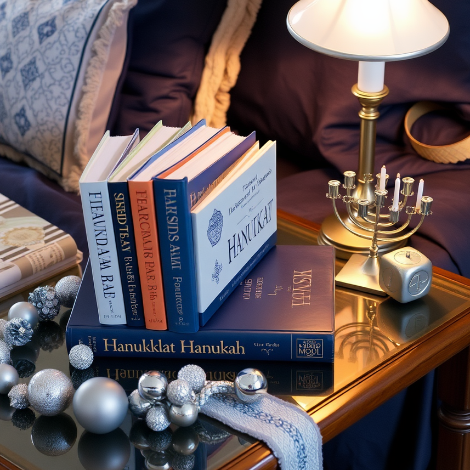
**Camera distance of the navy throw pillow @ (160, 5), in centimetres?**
215.7 centimetres

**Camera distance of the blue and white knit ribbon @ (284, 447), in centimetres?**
141.8 centimetres

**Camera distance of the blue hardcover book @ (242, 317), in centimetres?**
153.8 centimetres

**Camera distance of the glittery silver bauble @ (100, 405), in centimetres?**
140.4 centimetres

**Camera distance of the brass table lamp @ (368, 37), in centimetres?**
166.6 centimetres

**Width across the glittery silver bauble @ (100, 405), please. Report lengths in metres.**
0.061 metres

